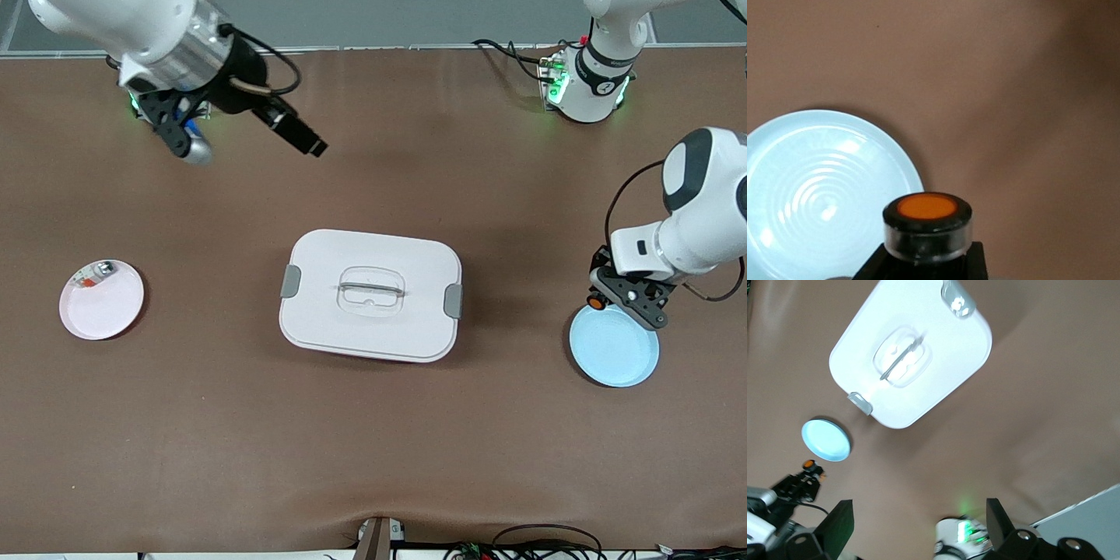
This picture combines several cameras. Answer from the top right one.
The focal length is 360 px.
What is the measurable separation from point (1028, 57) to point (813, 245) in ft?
0.866

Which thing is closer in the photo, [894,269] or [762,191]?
[894,269]

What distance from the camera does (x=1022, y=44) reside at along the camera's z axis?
0.329 m

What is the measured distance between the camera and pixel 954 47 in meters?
0.328

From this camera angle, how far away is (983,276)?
12.9 cm

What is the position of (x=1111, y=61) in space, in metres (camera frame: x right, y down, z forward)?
(0.170, -0.075, 0.332)

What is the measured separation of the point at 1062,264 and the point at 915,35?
263 mm

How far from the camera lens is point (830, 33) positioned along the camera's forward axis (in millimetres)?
323

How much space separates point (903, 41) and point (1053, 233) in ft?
0.764

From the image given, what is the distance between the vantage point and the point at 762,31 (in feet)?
1.056

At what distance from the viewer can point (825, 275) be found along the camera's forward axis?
1.109 ft

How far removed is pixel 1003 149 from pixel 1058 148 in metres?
0.054

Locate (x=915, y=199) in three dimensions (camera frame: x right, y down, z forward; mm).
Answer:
(-7, 23, 140)

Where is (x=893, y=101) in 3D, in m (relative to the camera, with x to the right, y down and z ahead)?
(-0.037, -0.036, 0.331)

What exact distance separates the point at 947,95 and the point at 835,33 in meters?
0.115

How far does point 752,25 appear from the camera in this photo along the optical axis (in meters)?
0.321

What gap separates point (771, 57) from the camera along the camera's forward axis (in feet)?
1.064

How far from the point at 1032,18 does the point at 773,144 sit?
26.1 cm

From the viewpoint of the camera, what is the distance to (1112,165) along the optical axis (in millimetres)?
342

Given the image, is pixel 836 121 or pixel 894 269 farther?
pixel 836 121
